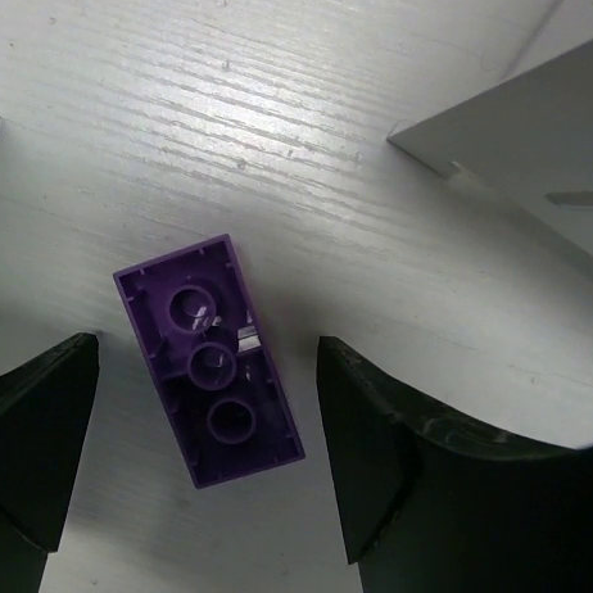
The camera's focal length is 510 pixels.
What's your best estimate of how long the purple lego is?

About 63 millimeters.

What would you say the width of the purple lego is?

I'd estimate 31 millimeters.

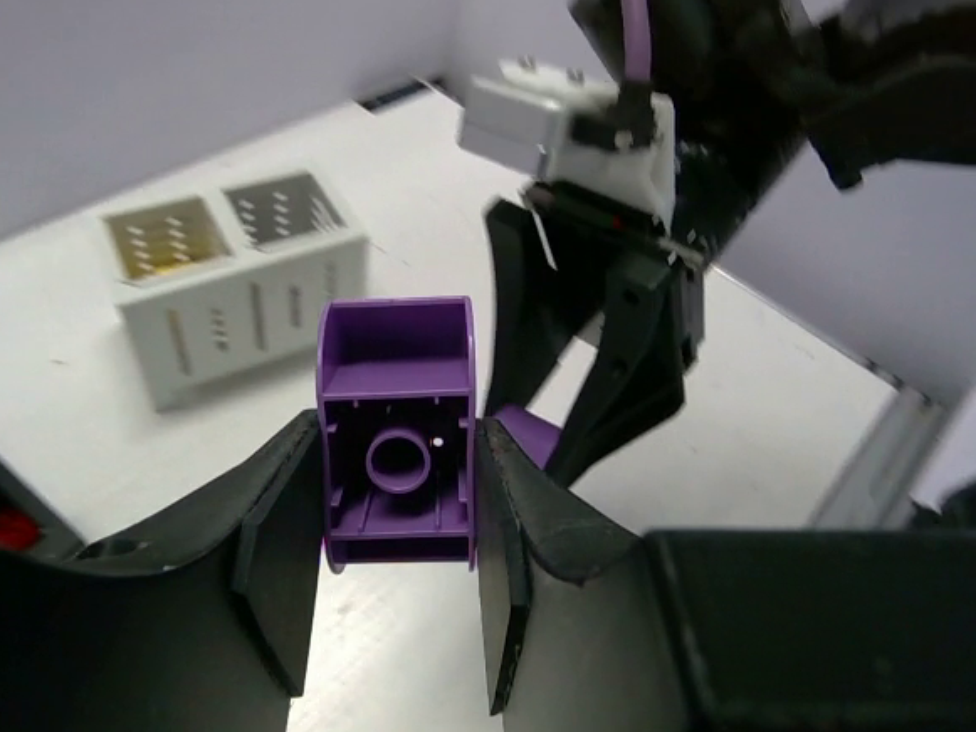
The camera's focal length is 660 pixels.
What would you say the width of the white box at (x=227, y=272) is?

I'd estimate 184 millimeters.

